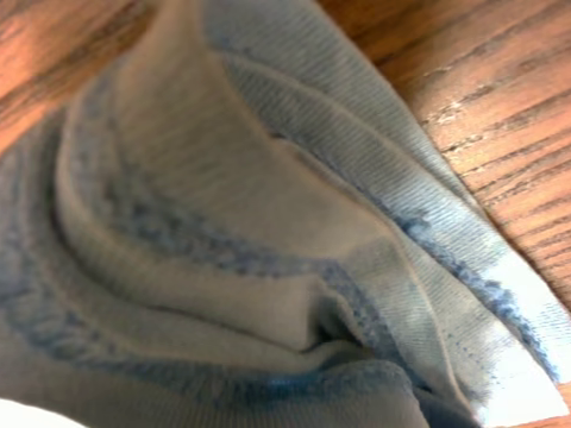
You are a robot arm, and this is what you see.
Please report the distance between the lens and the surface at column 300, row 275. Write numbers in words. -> Three inches
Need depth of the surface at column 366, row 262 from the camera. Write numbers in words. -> Three inches
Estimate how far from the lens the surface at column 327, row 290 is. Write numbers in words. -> Three inches
